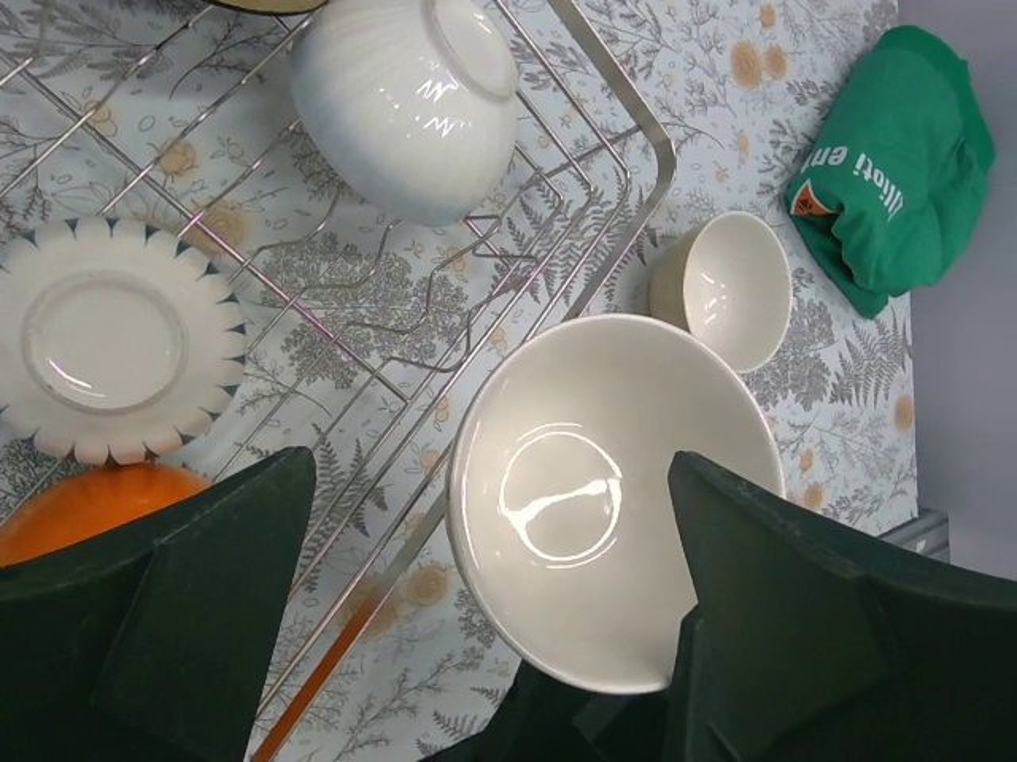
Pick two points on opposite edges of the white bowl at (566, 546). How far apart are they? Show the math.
Actual size ~ 11.1 cm
Opposite edges: (510, 641), (693, 340)
Apparent size = sqrt((693 - 510)**2 + (641 - 340)**2) = 352 px
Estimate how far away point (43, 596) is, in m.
0.063
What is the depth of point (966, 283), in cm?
65.7
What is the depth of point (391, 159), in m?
0.272
